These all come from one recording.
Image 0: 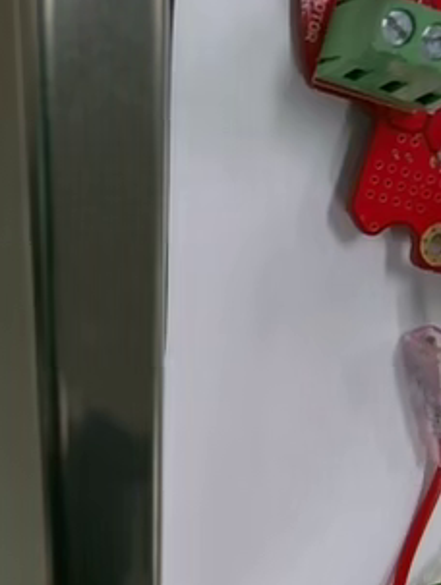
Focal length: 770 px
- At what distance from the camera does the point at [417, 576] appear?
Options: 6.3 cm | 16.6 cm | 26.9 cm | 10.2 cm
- 16.6 cm
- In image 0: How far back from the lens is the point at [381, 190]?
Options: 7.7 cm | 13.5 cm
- 13.5 cm
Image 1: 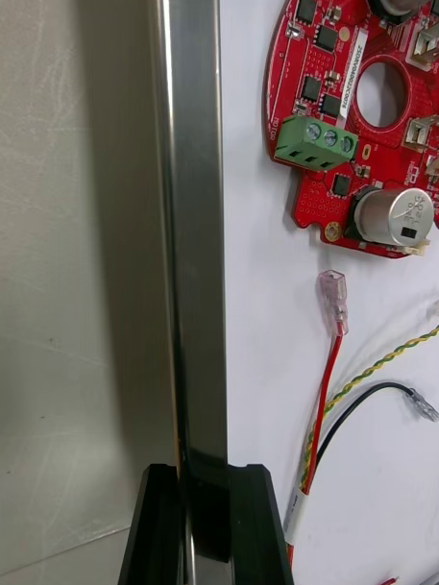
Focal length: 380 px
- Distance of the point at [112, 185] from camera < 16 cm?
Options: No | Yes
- Yes
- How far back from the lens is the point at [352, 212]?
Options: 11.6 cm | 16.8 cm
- 11.6 cm
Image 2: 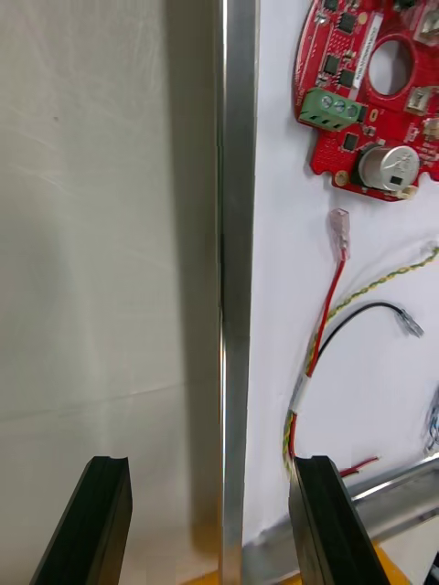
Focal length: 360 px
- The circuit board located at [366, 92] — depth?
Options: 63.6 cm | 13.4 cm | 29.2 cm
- 13.4 cm
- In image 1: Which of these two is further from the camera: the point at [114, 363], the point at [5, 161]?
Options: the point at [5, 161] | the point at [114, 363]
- the point at [114, 363]
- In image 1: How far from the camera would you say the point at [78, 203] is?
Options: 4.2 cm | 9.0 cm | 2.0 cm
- 9.0 cm
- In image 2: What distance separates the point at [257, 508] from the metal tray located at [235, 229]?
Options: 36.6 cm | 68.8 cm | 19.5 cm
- 19.5 cm
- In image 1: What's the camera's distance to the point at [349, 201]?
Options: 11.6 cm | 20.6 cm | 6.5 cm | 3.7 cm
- 11.6 cm
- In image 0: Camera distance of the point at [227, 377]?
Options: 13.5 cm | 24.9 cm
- 13.5 cm
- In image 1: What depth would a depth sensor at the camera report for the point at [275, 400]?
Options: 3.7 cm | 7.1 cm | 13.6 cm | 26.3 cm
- 13.6 cm
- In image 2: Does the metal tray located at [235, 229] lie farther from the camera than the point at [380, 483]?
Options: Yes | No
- No
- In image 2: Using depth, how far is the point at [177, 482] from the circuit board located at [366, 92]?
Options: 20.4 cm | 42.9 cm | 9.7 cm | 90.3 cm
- 20.4 cm
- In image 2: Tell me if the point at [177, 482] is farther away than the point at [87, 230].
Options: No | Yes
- Yes
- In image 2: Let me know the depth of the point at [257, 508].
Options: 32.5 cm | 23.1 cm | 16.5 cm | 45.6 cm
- 23.1 cm
